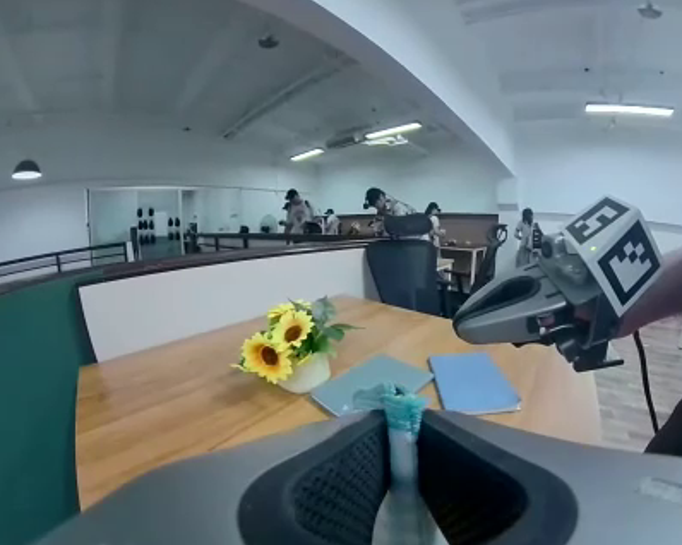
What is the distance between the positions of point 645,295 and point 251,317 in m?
0.972

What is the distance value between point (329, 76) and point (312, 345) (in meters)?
3.952

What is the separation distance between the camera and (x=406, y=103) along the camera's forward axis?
147.84 inches

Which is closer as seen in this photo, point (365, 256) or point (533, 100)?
point (365, 256)

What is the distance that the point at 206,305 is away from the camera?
79.2cm

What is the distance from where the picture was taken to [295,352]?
47.9 cm

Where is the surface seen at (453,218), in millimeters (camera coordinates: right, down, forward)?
(1979, -999, 4299)

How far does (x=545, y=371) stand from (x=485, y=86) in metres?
3.283

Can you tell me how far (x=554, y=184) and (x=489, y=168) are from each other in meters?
1.174

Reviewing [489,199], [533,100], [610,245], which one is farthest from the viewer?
[489,199]

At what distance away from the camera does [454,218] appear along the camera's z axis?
427.9 cm

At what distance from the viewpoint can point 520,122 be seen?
339.3cm

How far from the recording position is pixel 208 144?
16.993 ft

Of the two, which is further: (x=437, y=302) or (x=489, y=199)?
(x=489, y=199)

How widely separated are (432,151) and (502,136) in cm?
177.7

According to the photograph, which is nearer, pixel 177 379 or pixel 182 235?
pixel 177 379

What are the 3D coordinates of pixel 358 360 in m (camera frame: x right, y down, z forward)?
(0.038, 0.212, 0.604)

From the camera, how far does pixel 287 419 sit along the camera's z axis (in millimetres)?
425

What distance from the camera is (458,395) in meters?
0.432

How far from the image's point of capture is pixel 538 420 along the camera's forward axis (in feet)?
1.081

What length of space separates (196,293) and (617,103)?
4.252m

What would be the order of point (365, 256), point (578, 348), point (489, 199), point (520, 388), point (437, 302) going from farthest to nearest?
point (489, 199), point (437, 302), point (365, 256), point (520, 388), point (578, 348)

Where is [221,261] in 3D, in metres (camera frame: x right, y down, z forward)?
(-0.375, -0.036, 0.815)
